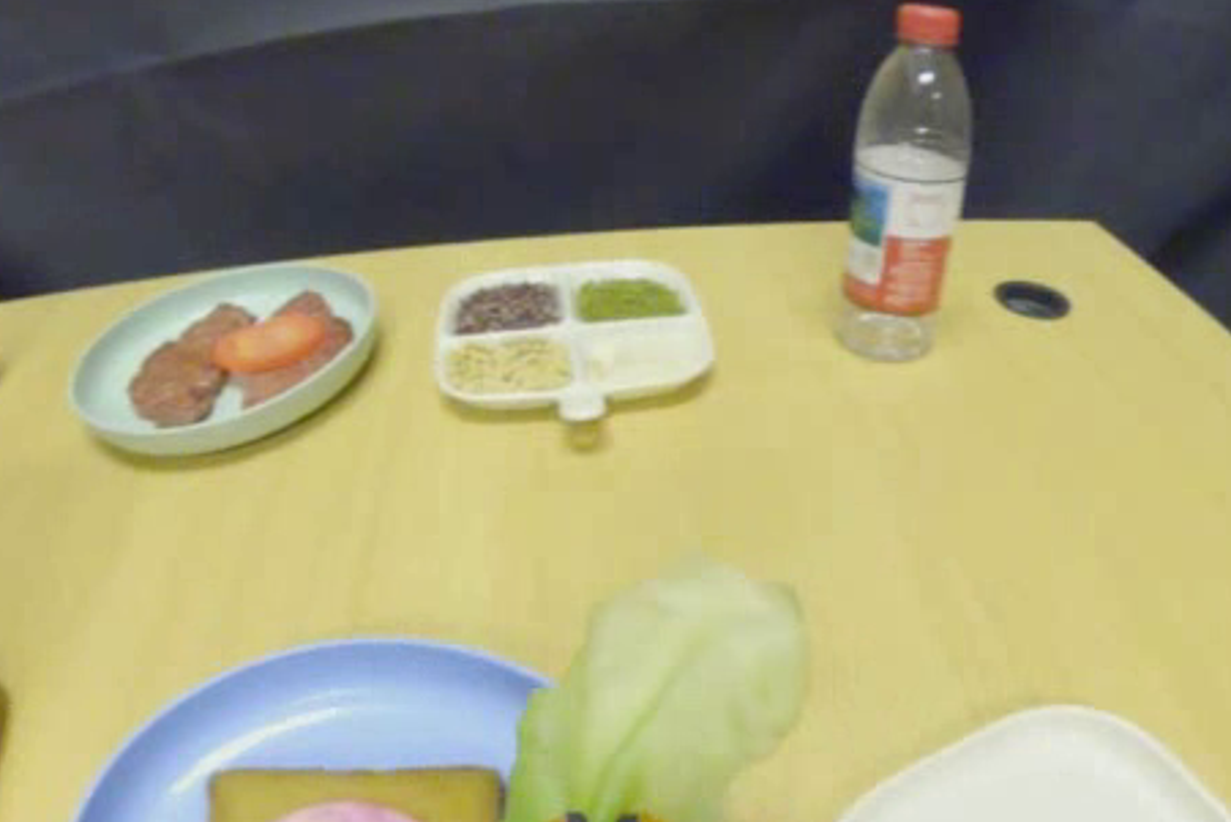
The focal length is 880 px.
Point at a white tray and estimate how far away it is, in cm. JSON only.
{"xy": [645, 353], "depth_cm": 50.7}
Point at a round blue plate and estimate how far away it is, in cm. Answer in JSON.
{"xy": [364, 703], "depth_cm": 29.9}
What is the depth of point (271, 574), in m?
0.38
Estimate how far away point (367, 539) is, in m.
0.40
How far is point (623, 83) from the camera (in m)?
0.73
